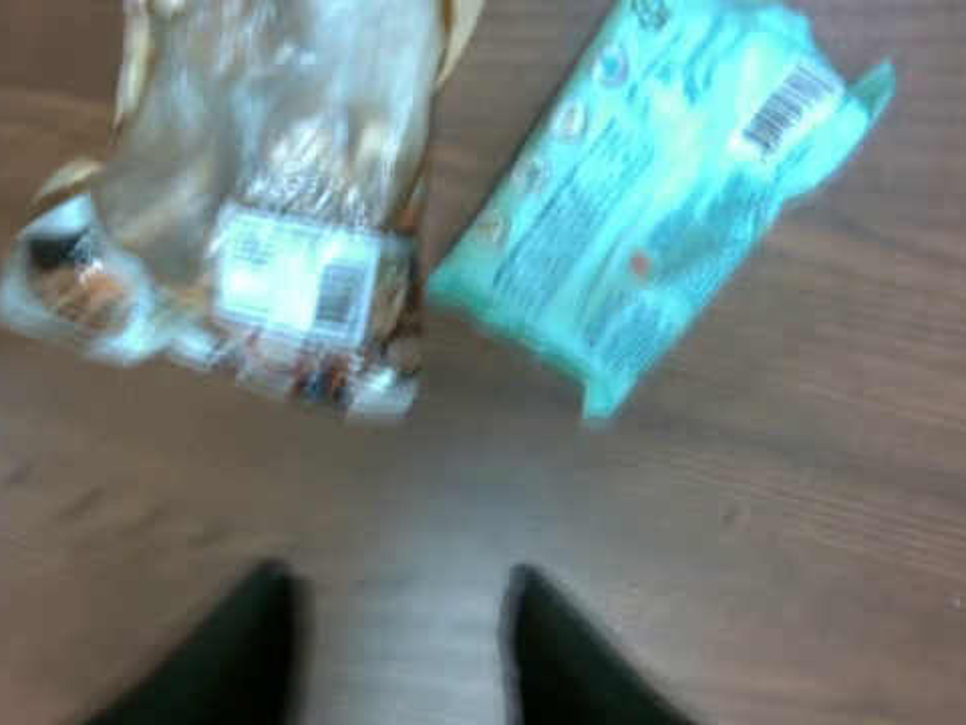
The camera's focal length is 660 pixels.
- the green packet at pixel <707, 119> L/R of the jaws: Right
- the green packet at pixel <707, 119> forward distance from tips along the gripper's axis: 5.0 in
